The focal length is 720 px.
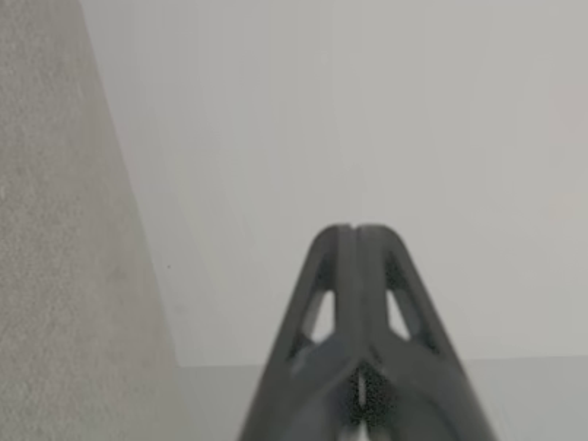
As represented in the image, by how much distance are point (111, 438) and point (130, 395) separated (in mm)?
43

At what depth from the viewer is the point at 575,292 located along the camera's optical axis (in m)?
0.772

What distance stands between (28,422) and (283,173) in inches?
16.64

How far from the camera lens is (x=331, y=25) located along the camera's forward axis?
59.8cm

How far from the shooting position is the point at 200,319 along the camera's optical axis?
0.877 m

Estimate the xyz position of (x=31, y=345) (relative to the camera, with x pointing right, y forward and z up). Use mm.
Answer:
(-112, 326, -52)

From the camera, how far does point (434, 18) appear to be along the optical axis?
58.2 cm

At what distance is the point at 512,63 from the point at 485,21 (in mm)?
48

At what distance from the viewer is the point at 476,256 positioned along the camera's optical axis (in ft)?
2.493

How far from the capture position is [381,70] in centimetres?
62.3

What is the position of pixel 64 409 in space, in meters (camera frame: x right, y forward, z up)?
(-0.108, 0.362, -0.088)

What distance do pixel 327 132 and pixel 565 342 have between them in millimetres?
393

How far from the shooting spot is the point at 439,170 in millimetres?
688

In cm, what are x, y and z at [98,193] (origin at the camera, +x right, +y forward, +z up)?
(-11.0, 41.9, 1.7)

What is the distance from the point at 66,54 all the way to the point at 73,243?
9.6cm

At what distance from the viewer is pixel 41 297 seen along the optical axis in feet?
1.107

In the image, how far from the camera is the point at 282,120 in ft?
2.200
